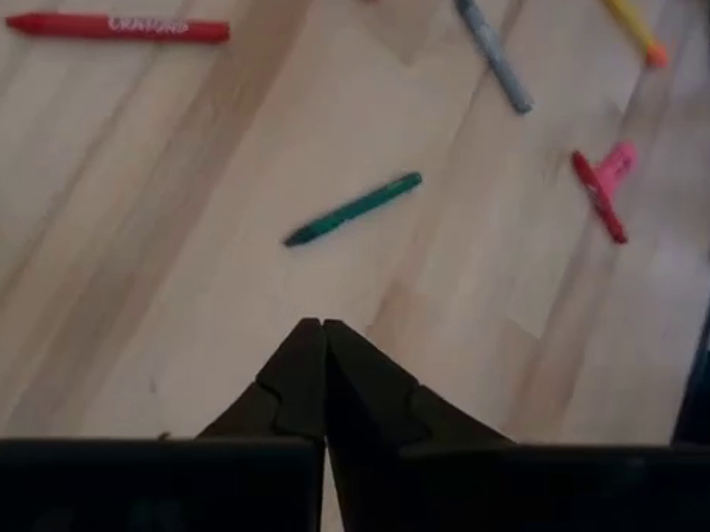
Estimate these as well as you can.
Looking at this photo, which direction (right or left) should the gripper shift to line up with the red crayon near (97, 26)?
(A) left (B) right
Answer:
(A) left
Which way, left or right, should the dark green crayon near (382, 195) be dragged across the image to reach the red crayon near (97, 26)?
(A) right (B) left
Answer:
(B) left
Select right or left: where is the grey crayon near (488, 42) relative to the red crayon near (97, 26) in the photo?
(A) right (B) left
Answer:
(A) right
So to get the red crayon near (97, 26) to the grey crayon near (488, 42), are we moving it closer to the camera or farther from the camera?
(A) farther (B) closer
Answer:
(A) farther
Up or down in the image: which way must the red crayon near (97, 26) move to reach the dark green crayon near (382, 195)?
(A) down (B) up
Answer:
(A) down
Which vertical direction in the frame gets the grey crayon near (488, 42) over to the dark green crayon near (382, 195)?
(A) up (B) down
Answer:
(B) down
